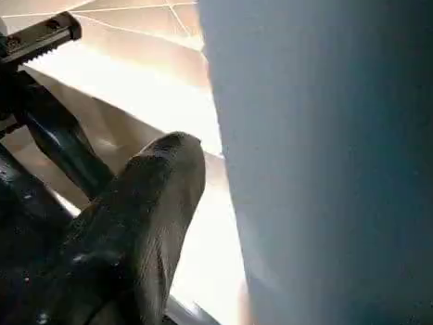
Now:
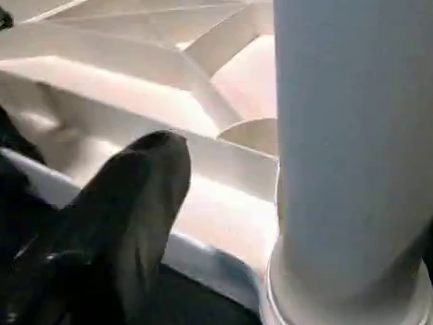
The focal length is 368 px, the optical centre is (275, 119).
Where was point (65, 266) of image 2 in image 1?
on the gripper
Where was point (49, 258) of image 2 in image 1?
on the gripper
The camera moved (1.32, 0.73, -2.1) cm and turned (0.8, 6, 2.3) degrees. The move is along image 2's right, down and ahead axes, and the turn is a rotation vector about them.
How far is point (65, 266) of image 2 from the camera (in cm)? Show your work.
Match in image 1: it moves with the camera, so can't triangulate
Estimated depth ≈ 5.1 cm
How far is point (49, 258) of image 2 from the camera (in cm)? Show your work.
Match in image 1: it moves with the camera, so can't triangulate
Estimated depth ≈ 5.1 cm
